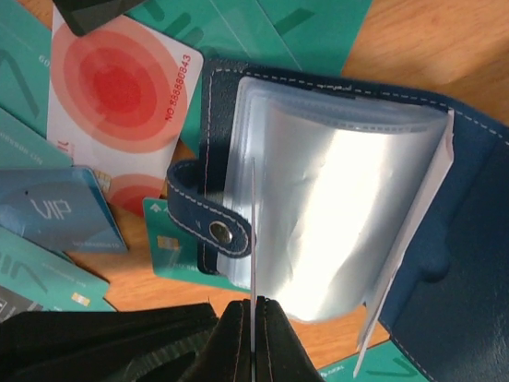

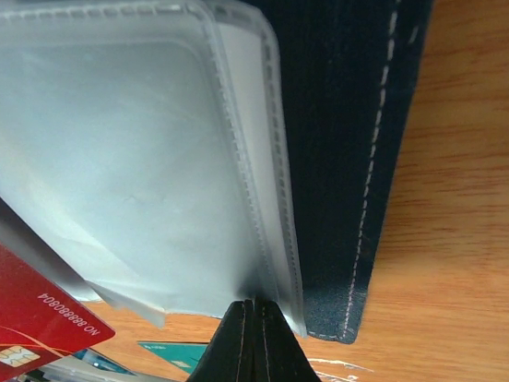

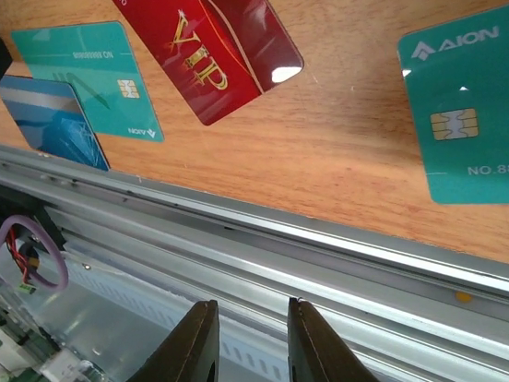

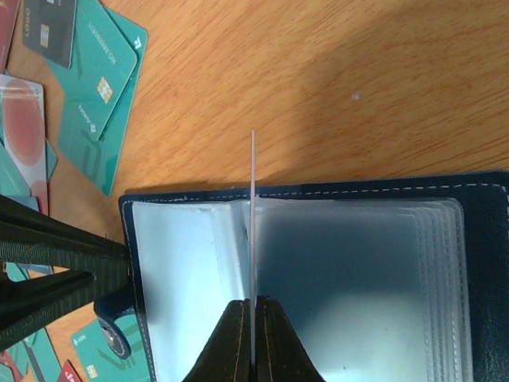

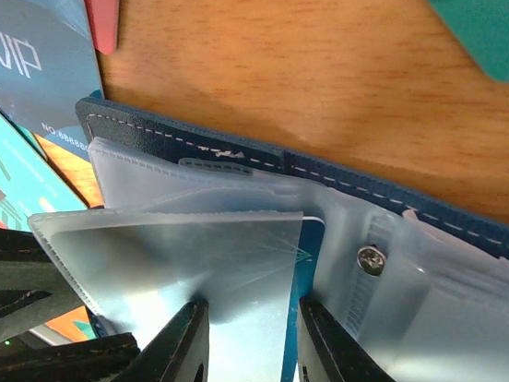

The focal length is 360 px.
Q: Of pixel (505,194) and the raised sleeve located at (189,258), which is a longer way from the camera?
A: The raised sleeve located at (189,258)
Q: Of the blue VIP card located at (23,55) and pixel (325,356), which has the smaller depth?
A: Pixel (325,356)
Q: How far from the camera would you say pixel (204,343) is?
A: 9.3 cm
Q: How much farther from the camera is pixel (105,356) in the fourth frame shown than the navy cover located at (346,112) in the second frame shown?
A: 16.9 cm
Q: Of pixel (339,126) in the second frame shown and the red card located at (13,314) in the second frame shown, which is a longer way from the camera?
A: The red card located at (13,314) in the second frame shown
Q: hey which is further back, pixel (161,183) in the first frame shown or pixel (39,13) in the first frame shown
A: Pixel (161,183) in the first frame shown
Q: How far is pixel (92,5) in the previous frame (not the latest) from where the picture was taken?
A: 16.7 cm
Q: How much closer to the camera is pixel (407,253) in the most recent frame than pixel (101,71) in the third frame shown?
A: 10.1 cm
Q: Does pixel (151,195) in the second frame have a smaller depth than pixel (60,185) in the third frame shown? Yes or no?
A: Yes
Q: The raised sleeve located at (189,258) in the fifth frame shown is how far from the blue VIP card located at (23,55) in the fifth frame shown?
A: 7.0 cm
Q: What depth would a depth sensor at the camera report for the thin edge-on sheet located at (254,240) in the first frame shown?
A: 11.1 cm
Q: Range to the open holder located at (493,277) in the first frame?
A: 11.0 cm
